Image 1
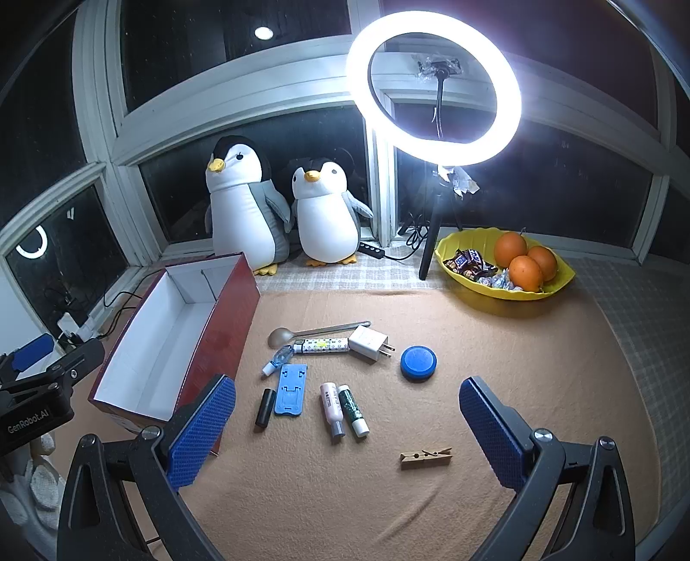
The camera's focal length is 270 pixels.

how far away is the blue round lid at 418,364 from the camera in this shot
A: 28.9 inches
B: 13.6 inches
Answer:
B
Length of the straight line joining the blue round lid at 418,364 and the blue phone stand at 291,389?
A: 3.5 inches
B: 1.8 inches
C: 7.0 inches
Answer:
C
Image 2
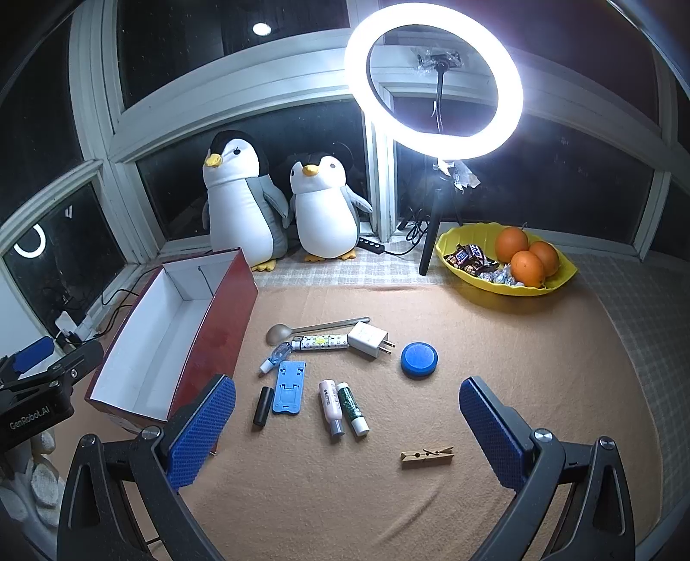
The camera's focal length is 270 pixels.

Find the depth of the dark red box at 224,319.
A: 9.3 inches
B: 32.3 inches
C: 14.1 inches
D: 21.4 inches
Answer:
C
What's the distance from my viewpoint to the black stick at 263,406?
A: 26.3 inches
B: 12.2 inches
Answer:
B
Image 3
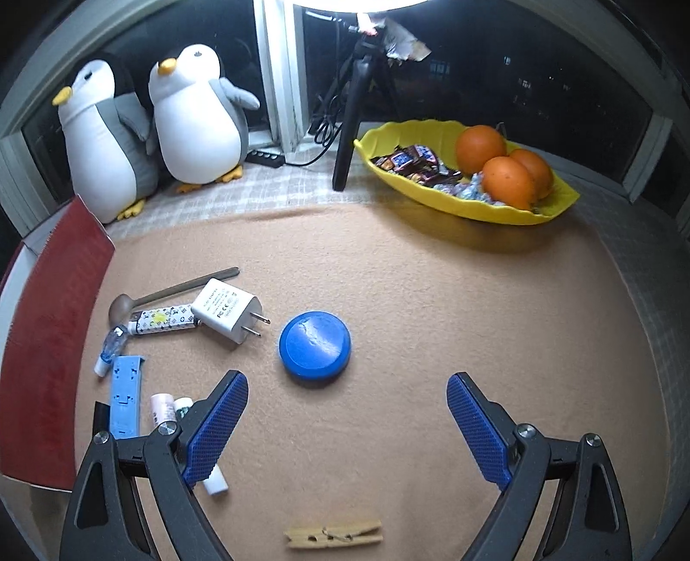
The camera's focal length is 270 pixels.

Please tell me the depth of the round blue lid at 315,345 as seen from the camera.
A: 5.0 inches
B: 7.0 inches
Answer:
B
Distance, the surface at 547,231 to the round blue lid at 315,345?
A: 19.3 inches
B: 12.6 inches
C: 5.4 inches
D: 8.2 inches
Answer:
B
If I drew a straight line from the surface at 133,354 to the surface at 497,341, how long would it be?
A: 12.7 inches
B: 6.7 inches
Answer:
A
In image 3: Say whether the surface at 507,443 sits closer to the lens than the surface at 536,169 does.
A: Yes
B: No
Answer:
A
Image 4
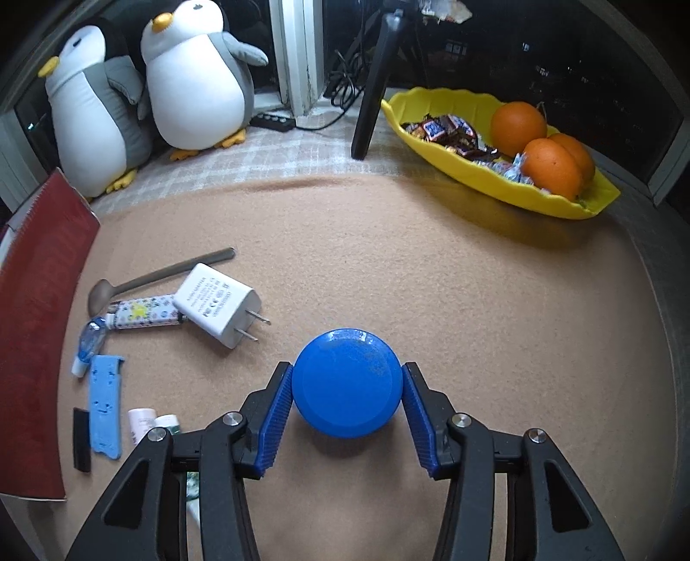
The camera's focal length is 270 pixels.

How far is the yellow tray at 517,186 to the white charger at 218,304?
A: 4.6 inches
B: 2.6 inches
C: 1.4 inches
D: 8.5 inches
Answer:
D
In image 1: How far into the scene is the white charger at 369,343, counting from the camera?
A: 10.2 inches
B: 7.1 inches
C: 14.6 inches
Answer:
C
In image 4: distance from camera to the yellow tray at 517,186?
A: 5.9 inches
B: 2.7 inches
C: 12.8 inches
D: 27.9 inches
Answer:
A
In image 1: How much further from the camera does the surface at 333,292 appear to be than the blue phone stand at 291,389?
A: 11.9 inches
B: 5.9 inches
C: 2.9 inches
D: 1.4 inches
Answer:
B
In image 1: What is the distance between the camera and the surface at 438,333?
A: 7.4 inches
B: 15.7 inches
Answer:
B
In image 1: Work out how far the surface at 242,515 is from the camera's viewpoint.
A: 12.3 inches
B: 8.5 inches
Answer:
B
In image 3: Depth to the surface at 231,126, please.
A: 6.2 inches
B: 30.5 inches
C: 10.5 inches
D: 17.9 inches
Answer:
C
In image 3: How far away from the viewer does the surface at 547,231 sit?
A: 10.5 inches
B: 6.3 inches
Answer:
A
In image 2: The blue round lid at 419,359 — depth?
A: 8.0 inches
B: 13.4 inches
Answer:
B
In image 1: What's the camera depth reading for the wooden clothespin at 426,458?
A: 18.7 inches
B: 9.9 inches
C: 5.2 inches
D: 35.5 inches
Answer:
B
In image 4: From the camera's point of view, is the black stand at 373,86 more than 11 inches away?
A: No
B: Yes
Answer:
A
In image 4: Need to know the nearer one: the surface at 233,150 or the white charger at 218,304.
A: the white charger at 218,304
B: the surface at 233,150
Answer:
A
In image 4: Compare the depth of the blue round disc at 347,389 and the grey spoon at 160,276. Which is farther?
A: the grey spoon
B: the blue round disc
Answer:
A
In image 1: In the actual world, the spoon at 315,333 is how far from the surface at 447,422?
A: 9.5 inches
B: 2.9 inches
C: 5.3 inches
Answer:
A
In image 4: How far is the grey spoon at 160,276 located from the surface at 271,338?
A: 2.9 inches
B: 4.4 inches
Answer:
B
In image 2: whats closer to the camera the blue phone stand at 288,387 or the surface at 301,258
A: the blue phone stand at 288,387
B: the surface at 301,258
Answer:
A
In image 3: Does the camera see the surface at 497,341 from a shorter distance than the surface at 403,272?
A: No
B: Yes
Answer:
B
